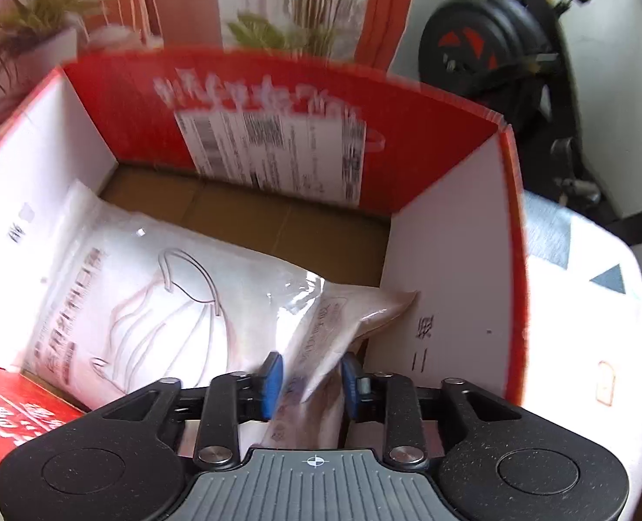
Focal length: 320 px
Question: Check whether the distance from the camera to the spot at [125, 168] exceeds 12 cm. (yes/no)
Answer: yes

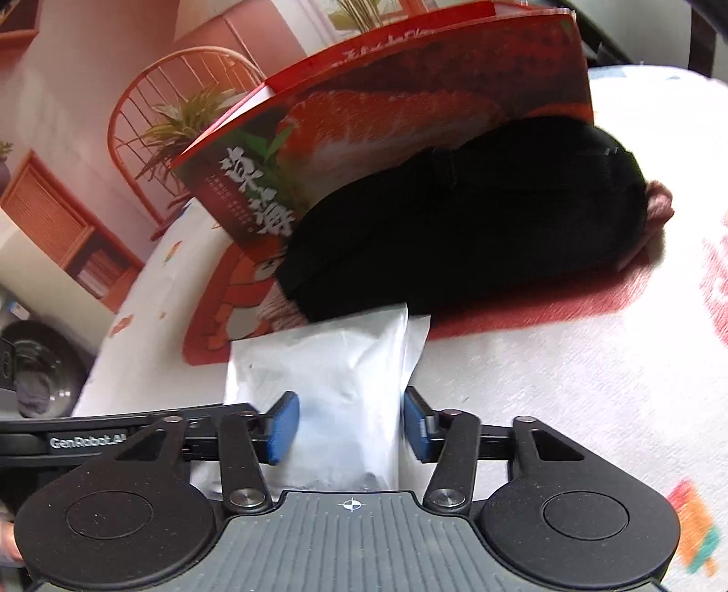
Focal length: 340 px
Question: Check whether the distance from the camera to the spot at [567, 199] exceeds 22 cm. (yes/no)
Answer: no

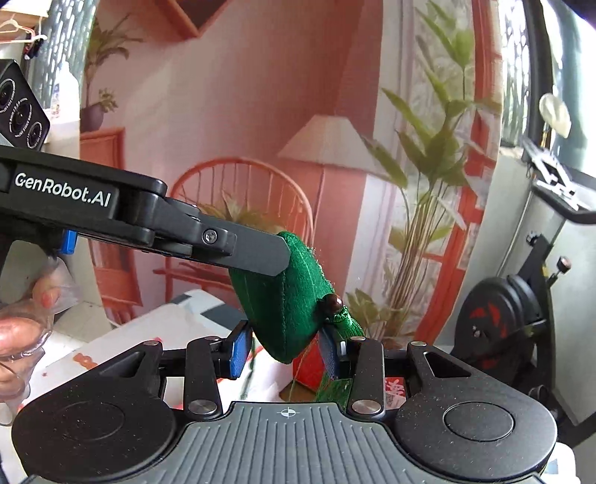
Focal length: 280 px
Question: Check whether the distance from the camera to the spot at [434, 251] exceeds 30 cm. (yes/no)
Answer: yes

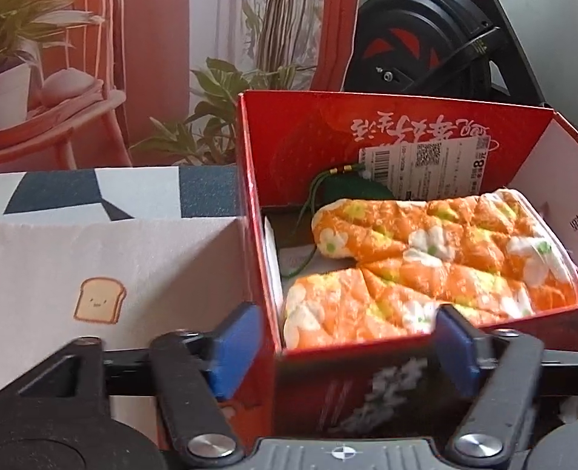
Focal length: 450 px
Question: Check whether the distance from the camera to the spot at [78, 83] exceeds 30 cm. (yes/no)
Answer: yes

